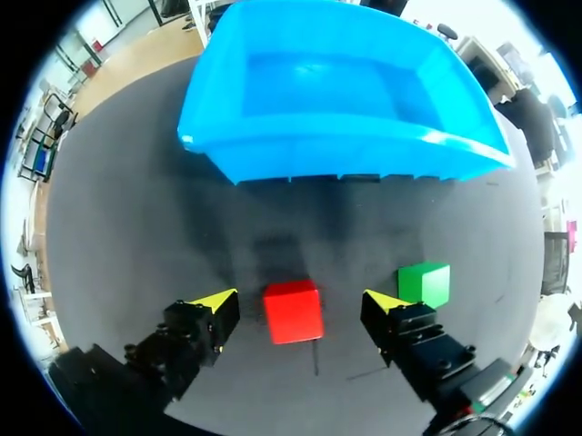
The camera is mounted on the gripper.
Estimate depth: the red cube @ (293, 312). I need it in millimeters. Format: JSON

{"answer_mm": 94}

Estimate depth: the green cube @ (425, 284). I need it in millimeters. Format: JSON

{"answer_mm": 98}

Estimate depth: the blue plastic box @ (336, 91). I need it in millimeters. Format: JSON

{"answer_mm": 135}

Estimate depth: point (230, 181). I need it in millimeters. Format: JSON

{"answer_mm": 127}

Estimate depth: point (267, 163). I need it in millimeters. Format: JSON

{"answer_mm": 95}

